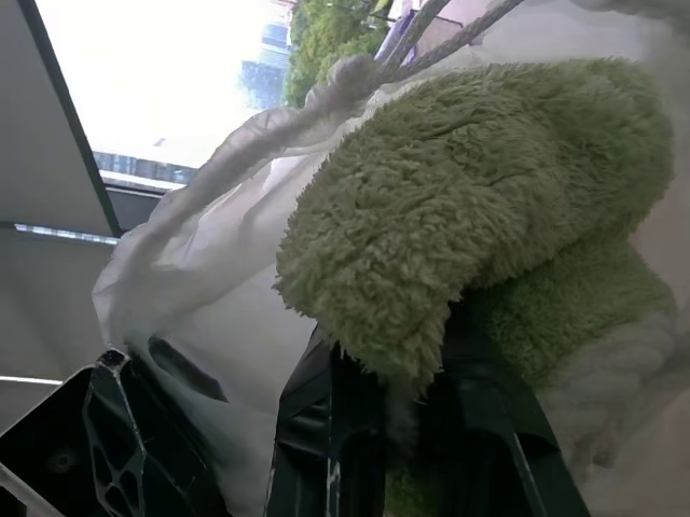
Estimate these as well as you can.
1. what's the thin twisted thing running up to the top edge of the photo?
a cord or rope
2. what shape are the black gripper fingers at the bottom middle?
tapered, narrower toward the top
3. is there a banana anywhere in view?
no, there's no banana in view.
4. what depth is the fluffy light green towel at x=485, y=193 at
About 6.9cm
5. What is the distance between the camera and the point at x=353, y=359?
About 6.0cm
